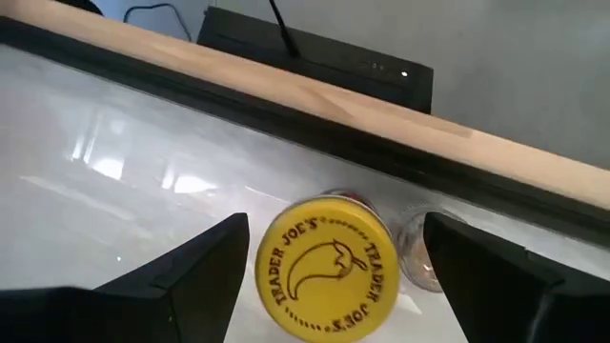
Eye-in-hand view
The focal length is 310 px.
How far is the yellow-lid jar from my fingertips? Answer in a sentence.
Right now, the yellow-lid jar is 1.3 cm from the gripper tips.

